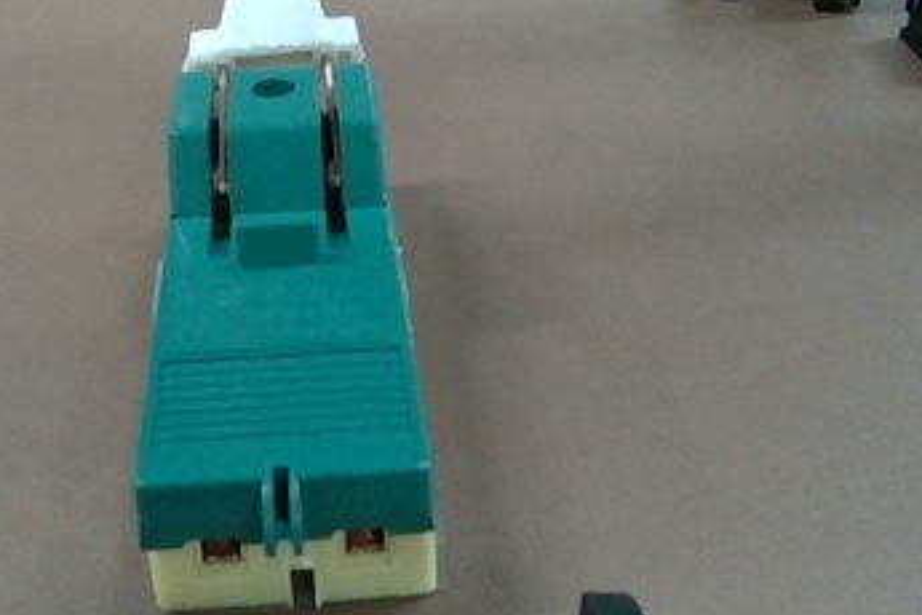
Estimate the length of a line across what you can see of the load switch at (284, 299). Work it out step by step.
Actual span ≈ 4.3 cm
Endpoints: (152, 308), (403, 291)
Span in pixels = √((403 - 152)² + (308 - 291)²) = 252 px
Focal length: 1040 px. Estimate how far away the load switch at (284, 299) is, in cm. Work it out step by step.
Depth = focal length × actual span / span in pixels = 1040 × 4.3 / 252 = 17.7 cm
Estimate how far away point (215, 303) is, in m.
0.177
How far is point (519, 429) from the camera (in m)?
0.192
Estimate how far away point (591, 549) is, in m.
0.168
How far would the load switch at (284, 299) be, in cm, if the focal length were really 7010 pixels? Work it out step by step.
Depth = focal length × actual span / span in pixels = 7010 × 4.3 / 252 = 119.6 cm
